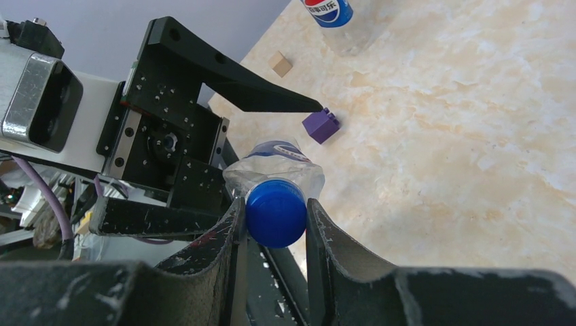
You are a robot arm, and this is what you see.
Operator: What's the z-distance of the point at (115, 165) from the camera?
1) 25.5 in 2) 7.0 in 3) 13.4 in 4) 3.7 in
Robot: 2
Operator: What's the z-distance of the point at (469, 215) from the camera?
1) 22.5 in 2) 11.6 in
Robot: 2
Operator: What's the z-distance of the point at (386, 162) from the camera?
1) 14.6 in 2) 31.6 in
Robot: 1
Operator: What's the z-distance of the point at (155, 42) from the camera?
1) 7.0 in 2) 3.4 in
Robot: 1
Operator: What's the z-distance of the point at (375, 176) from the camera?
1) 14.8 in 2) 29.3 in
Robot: 1
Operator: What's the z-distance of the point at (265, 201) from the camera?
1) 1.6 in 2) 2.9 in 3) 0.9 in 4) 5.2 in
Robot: 4
